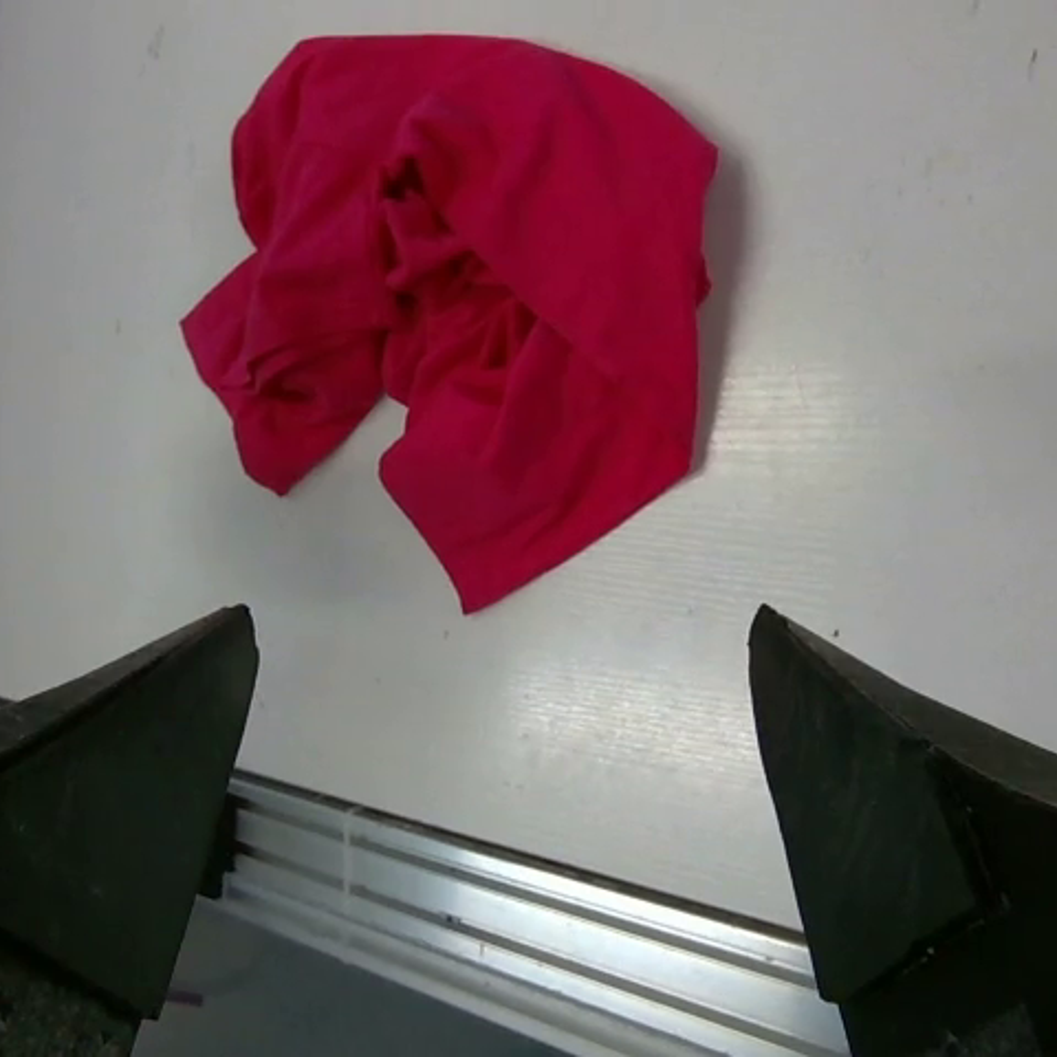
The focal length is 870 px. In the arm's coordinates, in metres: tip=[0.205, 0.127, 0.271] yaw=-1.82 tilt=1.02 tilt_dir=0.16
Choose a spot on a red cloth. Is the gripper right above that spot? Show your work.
Red cloth: pixel (470, 210)
Where the gripper would land: (858, 579)
Error right in the picture ≈ -0.168 m
Error up in the picture ≈ 0.178 m
Picture right, in the arm's axes = (cos(yaw), sin(yaw)) = (cos(-1.82), sin(-1.82)) = (-0.247, -0.969)
Picture up, in the arm's axes = (-sin(yaw), cos(yaw)) = (0.969, -0.247)
Move = error right * picture right + error up * picture up = -0.168 * (-0.247, -0.969) + 0.178 * (0.969, -0.247) = (0.214, 0.119) m
Target = tip + move = (0.205, 0.127) + (0.214, 0.119) = (0.419, 0.246) m
Length of the move = sqrt(0.214^2 + 0.119^2) = 0.245 m
Lined up (within 0.02 m)? 0.245 >= 0.02, so no
